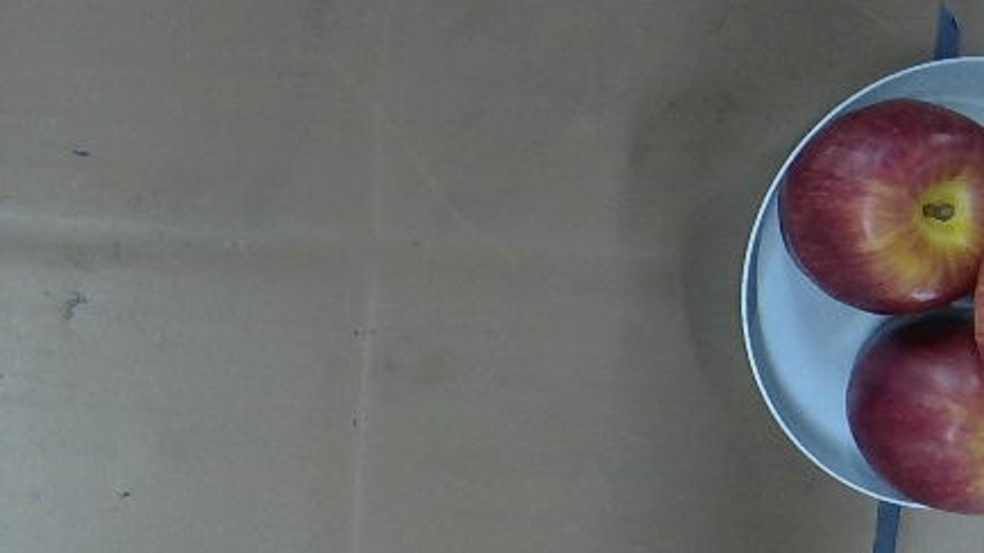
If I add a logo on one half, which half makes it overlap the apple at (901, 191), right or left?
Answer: right
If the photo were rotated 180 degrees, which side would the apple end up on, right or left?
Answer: left
